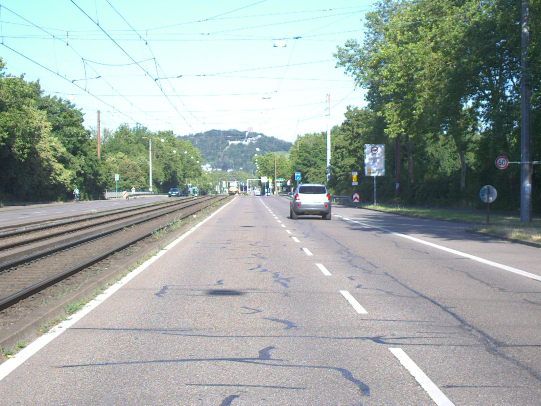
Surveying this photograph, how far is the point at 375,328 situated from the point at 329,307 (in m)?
2.05

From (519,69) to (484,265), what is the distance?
40943mm

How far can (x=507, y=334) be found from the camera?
1227 cm

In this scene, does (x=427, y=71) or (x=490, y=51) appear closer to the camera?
(x=490, y=51)

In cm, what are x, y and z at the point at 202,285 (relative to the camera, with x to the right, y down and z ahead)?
(-103, 124, 1756)

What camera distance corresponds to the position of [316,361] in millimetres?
10242

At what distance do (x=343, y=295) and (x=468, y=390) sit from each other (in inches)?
295

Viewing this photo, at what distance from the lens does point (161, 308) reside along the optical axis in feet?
46.6

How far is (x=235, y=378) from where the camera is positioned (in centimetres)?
920

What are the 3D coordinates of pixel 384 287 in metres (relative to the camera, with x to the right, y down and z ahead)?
(1.71, 1.26, 17.49)

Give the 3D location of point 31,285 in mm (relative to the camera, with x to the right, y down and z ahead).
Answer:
(-3921, 1344, 19020)

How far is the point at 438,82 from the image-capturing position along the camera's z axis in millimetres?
72170

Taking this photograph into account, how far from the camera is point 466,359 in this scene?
10418mm

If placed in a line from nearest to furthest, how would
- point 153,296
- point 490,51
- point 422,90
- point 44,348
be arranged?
1. point 44,348
2. point 153,296
3. point 490,51
4. point 422,90

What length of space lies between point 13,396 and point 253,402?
171 cm

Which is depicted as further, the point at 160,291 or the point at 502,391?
the point at 160,291

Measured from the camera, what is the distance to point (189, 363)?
9882mm

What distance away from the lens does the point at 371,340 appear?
37.9 feet

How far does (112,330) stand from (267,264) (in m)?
10.2

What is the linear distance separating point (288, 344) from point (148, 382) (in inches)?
96.1

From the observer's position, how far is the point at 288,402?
322 inches

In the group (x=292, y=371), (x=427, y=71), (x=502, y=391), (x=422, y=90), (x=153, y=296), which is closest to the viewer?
(x=502, y=391)

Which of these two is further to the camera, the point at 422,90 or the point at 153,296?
the point at 422,90
